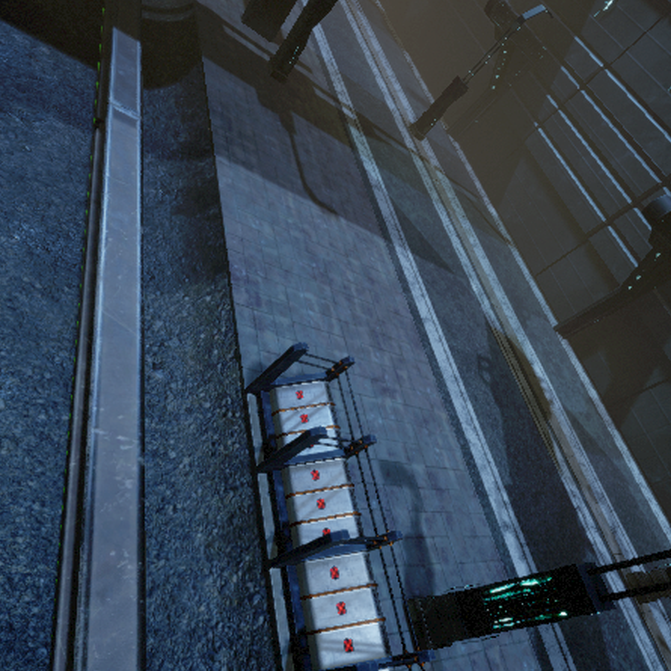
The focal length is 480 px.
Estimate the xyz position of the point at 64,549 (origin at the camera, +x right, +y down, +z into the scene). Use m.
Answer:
(-3.04, 2.40, 4.98)

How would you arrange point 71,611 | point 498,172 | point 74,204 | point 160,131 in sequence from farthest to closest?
1. point 498,172
2. point 160,131
3. point 74,204
4. point 71,611

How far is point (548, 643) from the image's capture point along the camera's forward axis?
816 centimetres

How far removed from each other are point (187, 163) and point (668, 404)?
1587 centimetres

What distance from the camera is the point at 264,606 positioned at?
17.6ft

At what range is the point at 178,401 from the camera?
697 cm

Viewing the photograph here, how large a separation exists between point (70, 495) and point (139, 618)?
1683mm

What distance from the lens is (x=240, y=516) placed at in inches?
236

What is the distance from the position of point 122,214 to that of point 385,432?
5.74m

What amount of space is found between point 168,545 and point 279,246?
593 cm

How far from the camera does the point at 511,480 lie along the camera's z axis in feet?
34.2

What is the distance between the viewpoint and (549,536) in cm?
1015

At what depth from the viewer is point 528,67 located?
23.2 meters

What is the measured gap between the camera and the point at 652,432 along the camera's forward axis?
16160 millimetres

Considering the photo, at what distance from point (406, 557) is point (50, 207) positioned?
8.00 metres

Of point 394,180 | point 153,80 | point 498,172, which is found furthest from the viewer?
point 498,172

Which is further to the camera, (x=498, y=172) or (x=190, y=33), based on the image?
(x=498, y=172)

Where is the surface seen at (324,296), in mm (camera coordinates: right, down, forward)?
(-244, -744, 9692)

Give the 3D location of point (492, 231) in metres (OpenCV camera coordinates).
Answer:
(6.24, -4.11, 20.54)

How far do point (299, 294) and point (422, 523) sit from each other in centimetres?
457

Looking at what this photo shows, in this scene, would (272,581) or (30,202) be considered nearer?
(272,581)

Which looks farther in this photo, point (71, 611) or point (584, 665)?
point (584, 665)
